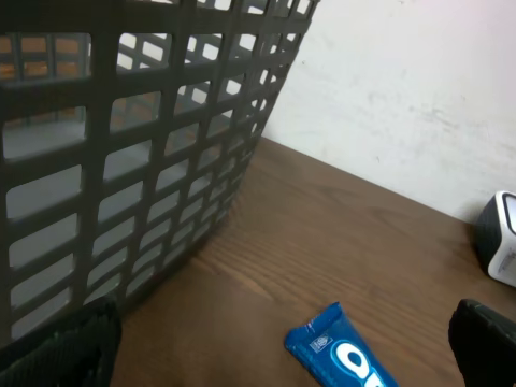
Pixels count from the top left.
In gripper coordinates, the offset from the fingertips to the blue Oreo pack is 3.4cm right, 15.4cm down and 12.3cm forward.
